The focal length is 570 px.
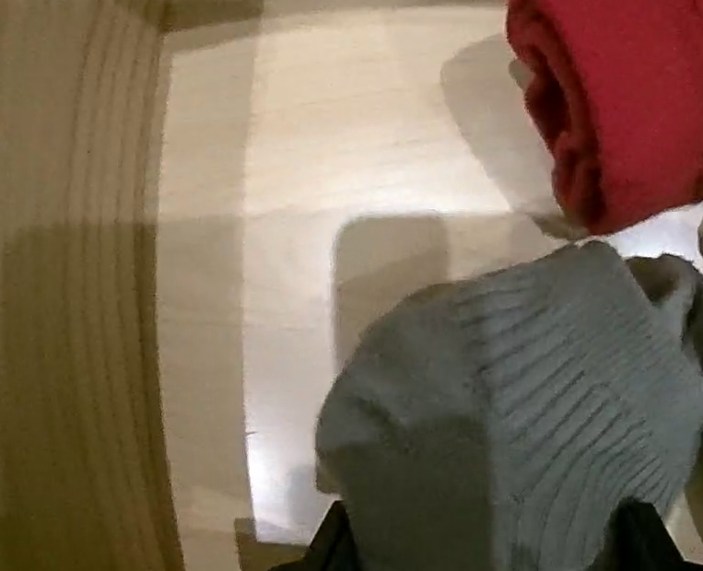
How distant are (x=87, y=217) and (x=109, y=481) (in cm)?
7.2

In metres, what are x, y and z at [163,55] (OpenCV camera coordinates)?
(-0.059, -0.068, 0.153)

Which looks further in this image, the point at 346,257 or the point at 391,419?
the point at 346,257

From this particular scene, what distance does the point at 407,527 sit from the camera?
0.10 meters

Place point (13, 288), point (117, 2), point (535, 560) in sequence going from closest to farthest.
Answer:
point (535, 560), point (13, 288), point (117, 2)

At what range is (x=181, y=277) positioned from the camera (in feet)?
0.50

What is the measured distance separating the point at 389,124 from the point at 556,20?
5.8 cm

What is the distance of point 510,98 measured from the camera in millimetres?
134

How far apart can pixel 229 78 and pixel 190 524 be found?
12.6cm

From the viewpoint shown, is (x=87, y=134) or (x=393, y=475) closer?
(x=393, y=475)

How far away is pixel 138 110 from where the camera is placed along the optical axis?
0.15 m

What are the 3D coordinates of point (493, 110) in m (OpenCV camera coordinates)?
(0.033, -0.044, 0.135)

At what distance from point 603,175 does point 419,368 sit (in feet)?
0.16

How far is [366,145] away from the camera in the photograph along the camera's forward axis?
14.2 centimetres

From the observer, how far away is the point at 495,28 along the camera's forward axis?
0.13m

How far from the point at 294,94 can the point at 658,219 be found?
0.10 meters

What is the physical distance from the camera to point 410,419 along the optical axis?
0.10m

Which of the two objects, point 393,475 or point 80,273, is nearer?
point 393,475

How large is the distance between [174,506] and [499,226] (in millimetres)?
122

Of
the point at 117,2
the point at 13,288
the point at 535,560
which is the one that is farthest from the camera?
the point at 117,2

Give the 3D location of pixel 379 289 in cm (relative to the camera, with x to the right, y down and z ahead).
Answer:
(0.7, 0.1, 14.1)

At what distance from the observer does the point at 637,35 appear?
0.273 feet

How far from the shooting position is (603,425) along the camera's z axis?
0.09 metres
